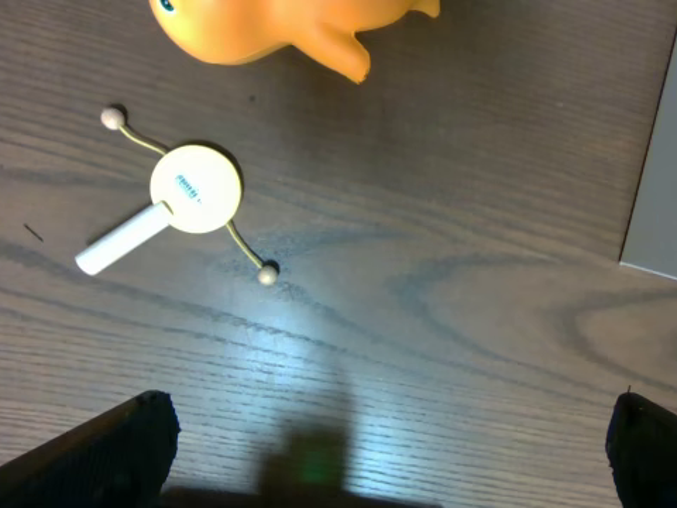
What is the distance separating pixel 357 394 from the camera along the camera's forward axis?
11.90 inches

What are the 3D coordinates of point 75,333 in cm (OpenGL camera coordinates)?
(-15.8, -4.8, -29.4)

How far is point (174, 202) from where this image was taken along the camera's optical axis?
0.27 m

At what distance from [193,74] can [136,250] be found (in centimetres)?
10.9

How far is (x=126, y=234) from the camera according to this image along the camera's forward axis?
0.896 feet

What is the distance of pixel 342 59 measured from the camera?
8.70 inches

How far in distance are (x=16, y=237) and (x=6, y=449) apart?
134mm

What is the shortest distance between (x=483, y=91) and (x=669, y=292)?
0.19 m

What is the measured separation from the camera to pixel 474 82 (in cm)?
27.2

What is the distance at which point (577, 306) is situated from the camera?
29.5cm

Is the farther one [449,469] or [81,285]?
[449,469]

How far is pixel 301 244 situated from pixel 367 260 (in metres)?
0.04

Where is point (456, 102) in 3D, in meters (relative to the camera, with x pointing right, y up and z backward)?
(0.072, 0.093, -0.274)

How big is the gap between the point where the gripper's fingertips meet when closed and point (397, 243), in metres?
0.20

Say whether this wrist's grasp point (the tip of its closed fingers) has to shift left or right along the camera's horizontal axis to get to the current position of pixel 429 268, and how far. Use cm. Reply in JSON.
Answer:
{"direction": "right", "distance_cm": 5.0}

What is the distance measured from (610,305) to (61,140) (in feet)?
1.17

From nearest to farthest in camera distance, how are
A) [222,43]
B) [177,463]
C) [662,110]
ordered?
1. [222,43]
2. [662,110]
3. [177,463]

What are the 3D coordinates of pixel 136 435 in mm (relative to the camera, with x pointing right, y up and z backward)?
(-37, -34, -89)

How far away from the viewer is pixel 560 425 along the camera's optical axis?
12.13 inches

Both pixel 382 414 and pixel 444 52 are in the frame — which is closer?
pixel 444 52

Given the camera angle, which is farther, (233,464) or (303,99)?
(233,464)

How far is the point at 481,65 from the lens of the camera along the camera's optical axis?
27.1 cm

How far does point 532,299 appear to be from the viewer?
29.4 cm

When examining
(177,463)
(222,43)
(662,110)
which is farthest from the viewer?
(177,463)

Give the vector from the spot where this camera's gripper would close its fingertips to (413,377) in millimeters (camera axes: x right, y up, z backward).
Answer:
(42, -48, -206)

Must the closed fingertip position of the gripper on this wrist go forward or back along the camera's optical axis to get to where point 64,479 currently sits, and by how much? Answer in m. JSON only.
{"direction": "back", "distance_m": 0.024}

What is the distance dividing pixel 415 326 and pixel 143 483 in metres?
0.22
